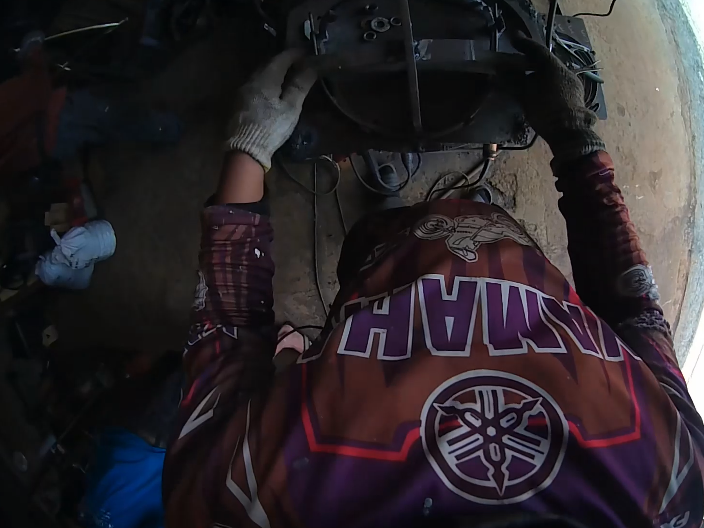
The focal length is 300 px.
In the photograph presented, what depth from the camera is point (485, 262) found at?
230 mm

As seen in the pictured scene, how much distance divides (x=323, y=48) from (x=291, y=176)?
962mm

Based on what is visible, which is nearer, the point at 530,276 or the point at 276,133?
the point at 530,276

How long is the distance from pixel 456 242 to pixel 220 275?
238mm

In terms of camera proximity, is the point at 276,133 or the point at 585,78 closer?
the point at 276,133

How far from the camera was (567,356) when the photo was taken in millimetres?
161

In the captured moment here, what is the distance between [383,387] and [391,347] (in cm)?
4.2

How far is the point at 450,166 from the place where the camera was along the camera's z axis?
1133mm

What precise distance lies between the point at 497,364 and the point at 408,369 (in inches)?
2.37

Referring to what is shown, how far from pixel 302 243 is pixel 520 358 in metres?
1.252

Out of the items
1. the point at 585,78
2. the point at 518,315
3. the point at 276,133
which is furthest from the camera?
the point at 585,78

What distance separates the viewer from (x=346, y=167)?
1.189 meters

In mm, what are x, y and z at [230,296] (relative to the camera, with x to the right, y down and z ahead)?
(-130, 34, 297)

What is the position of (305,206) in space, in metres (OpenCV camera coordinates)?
(-0.211, -0.256, 1.307)

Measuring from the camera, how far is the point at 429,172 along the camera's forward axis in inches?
46.06

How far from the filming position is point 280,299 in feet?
4.982

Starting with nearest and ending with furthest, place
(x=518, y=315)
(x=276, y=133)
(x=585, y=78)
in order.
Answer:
(x=518, y=315) < (x=276, y=133) < (x=585, y=78)

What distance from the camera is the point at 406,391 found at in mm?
166

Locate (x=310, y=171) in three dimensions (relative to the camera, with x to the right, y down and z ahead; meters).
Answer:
(-0.187, -0.402, 1.255)

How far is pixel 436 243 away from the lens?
25.6 cm

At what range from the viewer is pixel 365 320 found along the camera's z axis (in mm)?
230

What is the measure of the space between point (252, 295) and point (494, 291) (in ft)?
0.809
